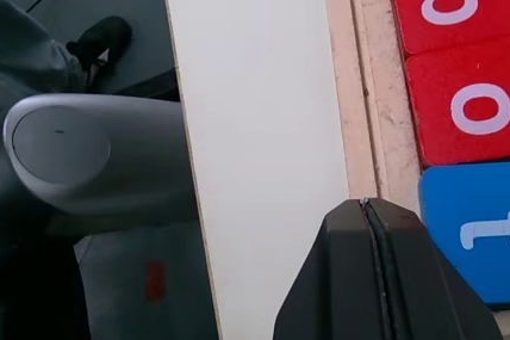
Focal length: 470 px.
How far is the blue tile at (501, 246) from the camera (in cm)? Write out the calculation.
Physical size: about 3.1 cm
Endpoints: (495, 163), (506, 303)
Apparent size = sqrt((506 - 495)^2 + (303 - 163)^2) = 140 px
Depth = focal length * physical size / apparent size = 470 * 3.1 / 140 = 10.4 cm
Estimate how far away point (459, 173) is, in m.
0.11
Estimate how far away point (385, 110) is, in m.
0.12
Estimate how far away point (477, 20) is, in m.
0.12
